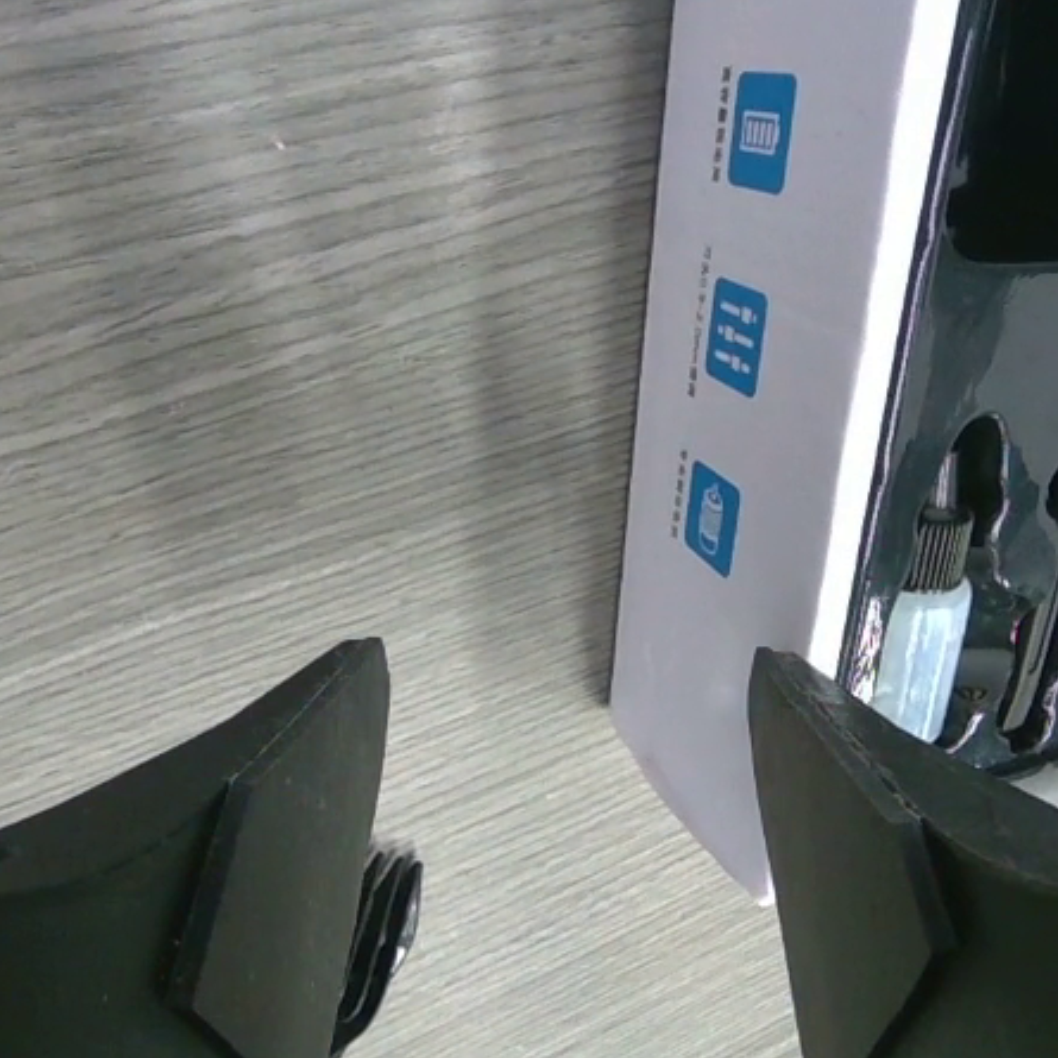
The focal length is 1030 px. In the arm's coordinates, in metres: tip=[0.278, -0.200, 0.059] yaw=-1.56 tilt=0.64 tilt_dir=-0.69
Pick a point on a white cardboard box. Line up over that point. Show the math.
White cardboard box: pixel (809, 60)
Where the gripper would land: (457, 546)
Offset right in the image ≈ 0.033 m
Offset up in the image ≈ 0.080 m
Image right, in the arm's axes = (cos(yaw), sin(yaw)) = (cos(-1.56), sin(-1.56)) = (0.011, -1.000)
Image up, in the arm's axes = (-sin(yaw), cos(yaw)) = (1.000, 0.011)
Move = offset right × image right + offset up × image up = 0.033 × (0.011, -1.000) + 0.080 × (1.000, 0.011) = (0.080, -0.032) m
Target = tip + move = (0.278, -0.200) + (0.080, -0.032) = (0.358, -0.232) m
Distance to move = √(0.080² + (-0.032)²) = 0.086 m
Lined up before moving (within 0.02 m)? 0.086 ≥ 0.02, so no
